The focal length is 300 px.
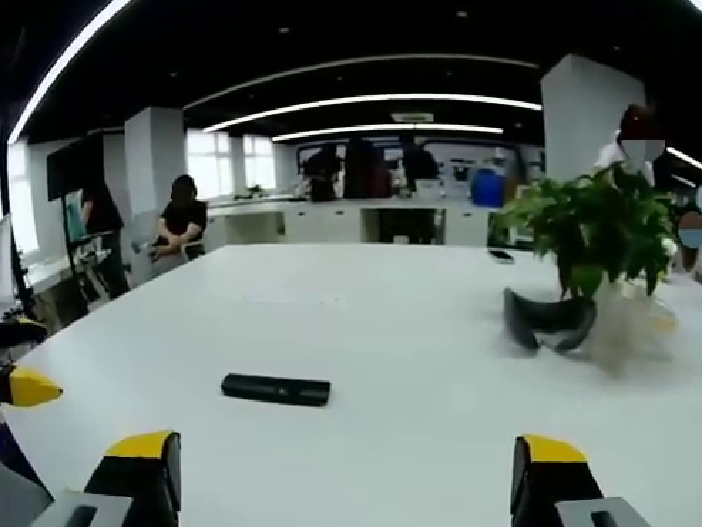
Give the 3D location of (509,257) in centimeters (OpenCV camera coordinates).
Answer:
(54.2, -3.2, 93.6)

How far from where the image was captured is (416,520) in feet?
0.600

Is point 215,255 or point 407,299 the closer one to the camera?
point 407,299

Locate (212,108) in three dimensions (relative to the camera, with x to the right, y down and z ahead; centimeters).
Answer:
(-212.6, -248.5, 393.1)

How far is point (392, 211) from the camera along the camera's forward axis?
295.3cm

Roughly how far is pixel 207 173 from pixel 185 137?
0.713 meters

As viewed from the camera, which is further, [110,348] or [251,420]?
[110,348]

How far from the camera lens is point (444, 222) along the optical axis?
254.6 cm

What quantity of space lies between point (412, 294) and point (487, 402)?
361mm

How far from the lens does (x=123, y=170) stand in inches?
131.62

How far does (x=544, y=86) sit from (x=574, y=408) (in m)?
3.400

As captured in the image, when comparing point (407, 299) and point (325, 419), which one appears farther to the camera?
point (407, 299)

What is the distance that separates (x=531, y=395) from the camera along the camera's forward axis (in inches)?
12.55

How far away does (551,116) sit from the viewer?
7.478 feet

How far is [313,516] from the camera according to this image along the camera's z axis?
0.192m

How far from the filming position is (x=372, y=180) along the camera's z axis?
3259mm

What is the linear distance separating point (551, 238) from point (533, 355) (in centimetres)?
21.5
